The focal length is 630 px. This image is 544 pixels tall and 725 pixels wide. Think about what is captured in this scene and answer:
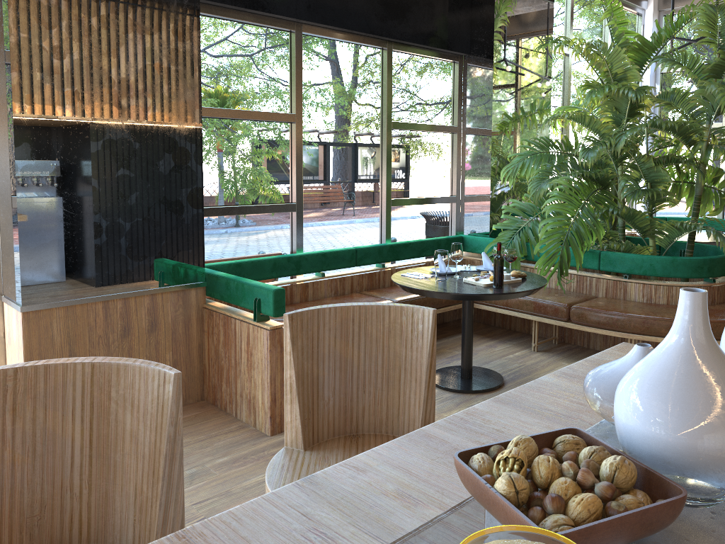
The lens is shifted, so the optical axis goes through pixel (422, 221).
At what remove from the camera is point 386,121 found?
18.4 feet

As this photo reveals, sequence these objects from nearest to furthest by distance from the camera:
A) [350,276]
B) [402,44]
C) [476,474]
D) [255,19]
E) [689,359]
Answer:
[476,474] → [689,359] → [255,19] → [350,276] → [402,44]

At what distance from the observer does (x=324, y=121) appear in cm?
518

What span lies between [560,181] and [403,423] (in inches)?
150

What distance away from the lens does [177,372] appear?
1.31m

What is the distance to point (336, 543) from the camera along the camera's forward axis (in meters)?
0.84

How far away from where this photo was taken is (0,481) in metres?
1.31

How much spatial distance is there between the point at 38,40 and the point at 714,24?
4910 millimetres

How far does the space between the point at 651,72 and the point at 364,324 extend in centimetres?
828

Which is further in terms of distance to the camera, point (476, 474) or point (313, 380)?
point (313, 380)

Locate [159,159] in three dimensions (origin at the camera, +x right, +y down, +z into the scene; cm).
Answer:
(-158, -38, 378)

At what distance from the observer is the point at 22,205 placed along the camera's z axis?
3.28 meters

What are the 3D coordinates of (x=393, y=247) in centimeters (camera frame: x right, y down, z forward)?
(-26, 23, 557)

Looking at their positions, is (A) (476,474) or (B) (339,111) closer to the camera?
(A) (476,474)

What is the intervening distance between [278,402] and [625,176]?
375 centimetres

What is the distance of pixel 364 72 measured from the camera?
214 inches

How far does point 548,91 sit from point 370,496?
622 centimetres

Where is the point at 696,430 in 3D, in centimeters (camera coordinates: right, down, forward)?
(27, 21, 62)

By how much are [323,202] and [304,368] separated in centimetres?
346

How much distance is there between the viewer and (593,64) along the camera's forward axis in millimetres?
5887

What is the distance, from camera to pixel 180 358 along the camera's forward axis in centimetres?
397

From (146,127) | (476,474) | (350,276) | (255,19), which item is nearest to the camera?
(476,474)

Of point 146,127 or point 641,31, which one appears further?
point 641,31
